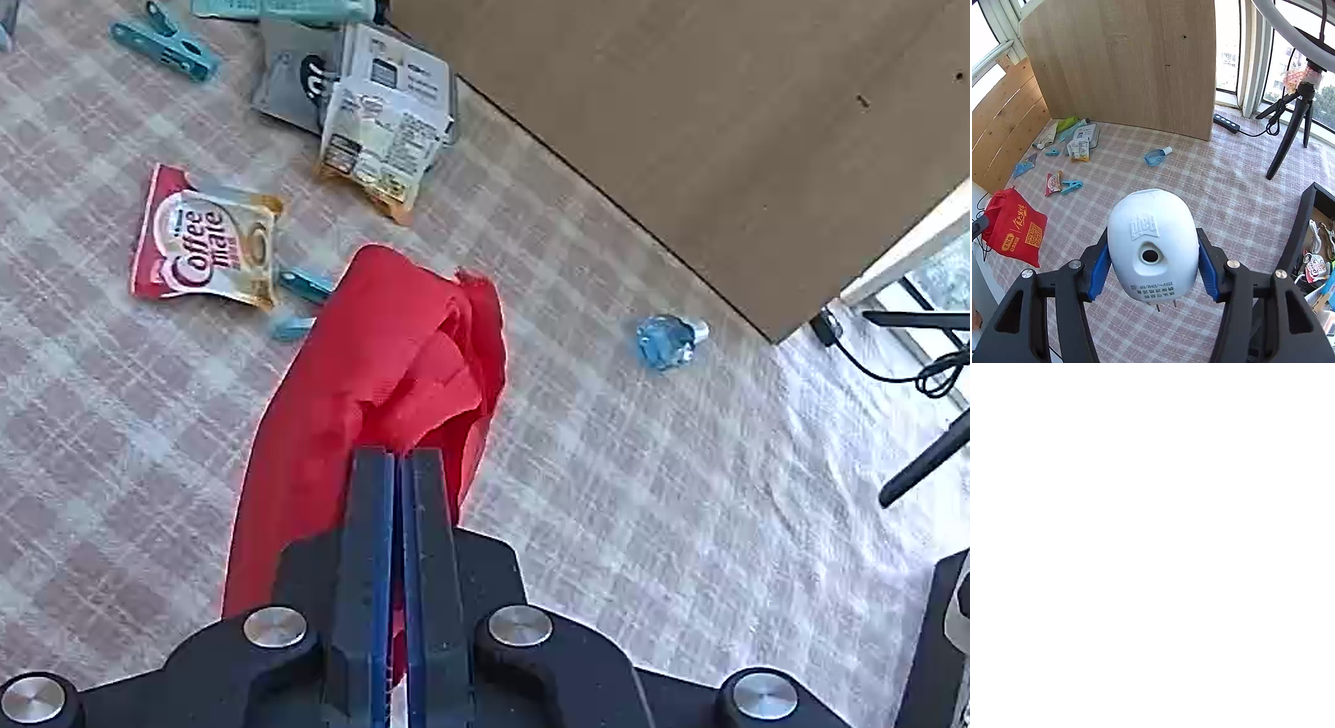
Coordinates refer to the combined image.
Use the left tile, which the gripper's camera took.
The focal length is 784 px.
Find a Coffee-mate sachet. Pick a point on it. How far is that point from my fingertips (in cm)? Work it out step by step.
Where the fingertips would meet: at (400, 467), depth ≈ 13.1 cm
Coffee-mate sachet: at (207, 235), depth ≈ 31.3 cm
Ahead = object depth - fingertip depth = 31.3 - 13.1 = 18.2 cm
Right of the fingertips ≈ -7.9 cm
Down from the fingertips ≈ -4.6 cm
Straight-line distance = sqrt(ahead^2 + right^2 + down^2) = sqrt(18.2^2 + (-7.9)^2 + (-4.6)^2) = 20.4 cm
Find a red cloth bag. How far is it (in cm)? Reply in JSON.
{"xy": [369, 407], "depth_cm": 13.2}
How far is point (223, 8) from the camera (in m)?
0.39
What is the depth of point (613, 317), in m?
0.41
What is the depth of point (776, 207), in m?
0.42
